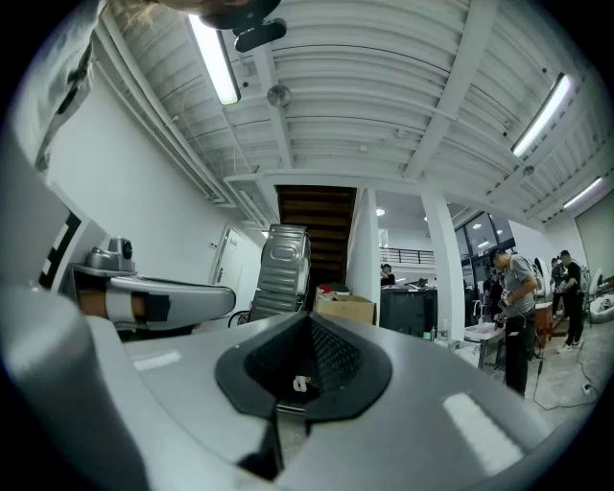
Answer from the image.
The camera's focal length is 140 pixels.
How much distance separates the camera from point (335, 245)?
2.80 meters.
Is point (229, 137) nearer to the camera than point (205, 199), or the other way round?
Point (229, 137).
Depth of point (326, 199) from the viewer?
2.33 meters.
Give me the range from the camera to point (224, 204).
2.51 meters.
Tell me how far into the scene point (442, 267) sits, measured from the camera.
1.31 meters.
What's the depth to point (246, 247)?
3.71 meters.
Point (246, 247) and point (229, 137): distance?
2.73 meters.
